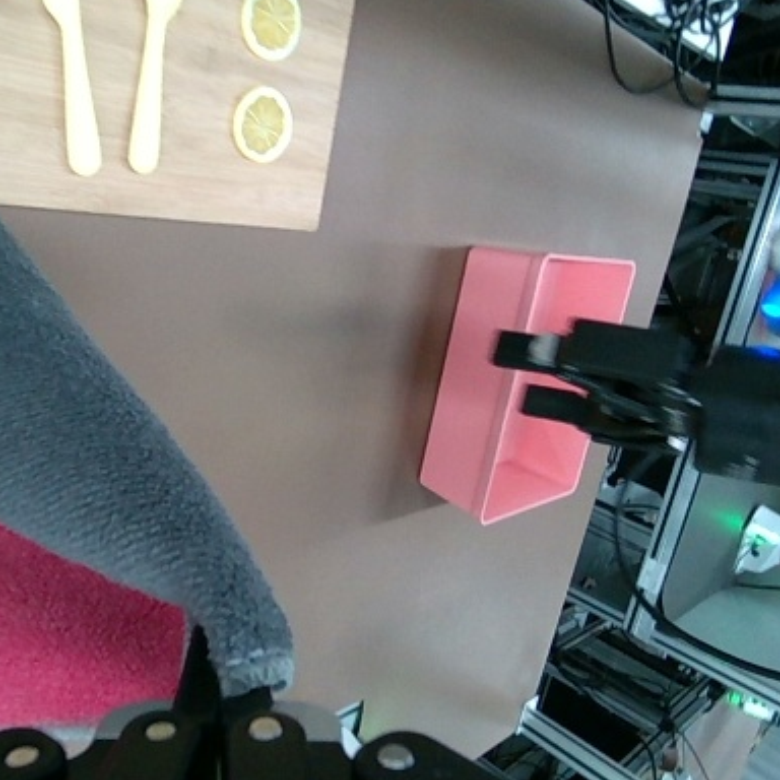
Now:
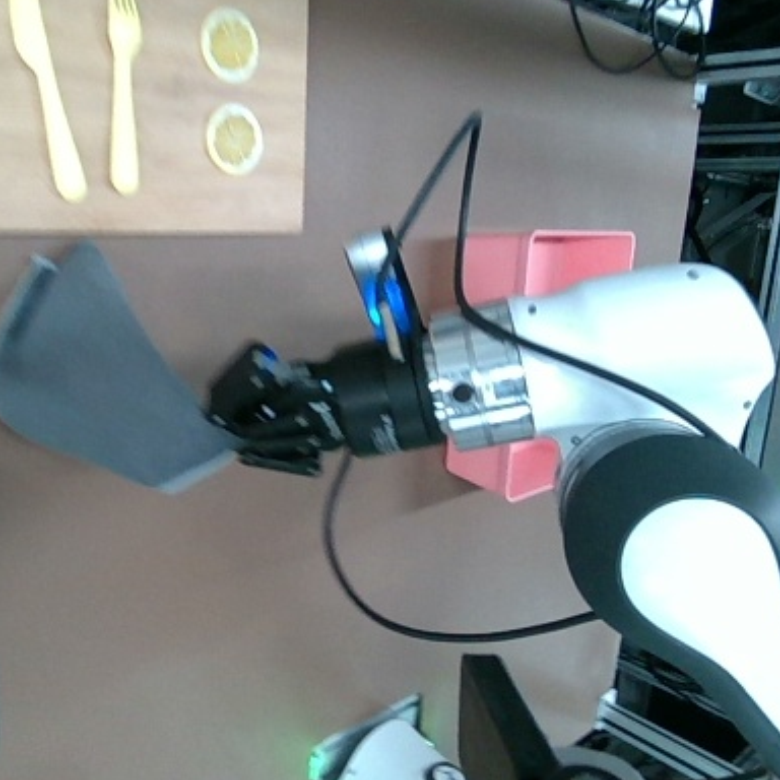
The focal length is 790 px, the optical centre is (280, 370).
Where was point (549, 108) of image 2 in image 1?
[569, 123]
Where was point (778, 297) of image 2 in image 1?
[737, 325]
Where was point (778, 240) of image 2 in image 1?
[745, 272]
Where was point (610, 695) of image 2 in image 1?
[533, 701]
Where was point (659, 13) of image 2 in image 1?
[684, 36]
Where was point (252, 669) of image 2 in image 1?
hidden
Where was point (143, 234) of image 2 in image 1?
[153, 218]
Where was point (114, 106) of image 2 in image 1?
[142, 75]
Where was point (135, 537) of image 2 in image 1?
hidden
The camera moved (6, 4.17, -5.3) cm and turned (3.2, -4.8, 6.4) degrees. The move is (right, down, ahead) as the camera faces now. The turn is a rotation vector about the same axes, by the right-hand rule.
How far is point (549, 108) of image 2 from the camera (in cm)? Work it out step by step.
Match in image 1: (569, 123)
Lens distortion: small
With the camera's turn undone = (569, 123) rotated by (-3.2, 4.8, -6.4) degrees = (613, 129)
Disparity in x = 613 − 549 = 64 px
Pixels from centre = 613 − 280 = 333 px
Depth = (focal length × move right − pixels from centre × move ahead) ÷ disparity = (790 × 6 − 333 × (-5.3)) ÷ 64 = (4740 − (-1764.9)) ÷ 64 = 6504.9 ÷ 64 = 101.6 cm
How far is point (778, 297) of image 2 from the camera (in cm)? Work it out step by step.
Match in image 1: (737, 325)
Lens distortion: small
With the camera's turn undone = (737, 325) rotated by (-3.2, 4.8, -6.4) degrees = (822, 311)
Disparity in x = 822 − 778 = 44 px
Pixels from centre = 822 − 280 = 542 px
Depth = (focal length × move right − pixels from centre × move ahead) ÷ disparity = (790 × 6 − 542 × (-5.3)) ÷ 44 = (4740 − (-2872.6)) ÷ 44 = 7612.6 ÷ 44 = 173.0 cm
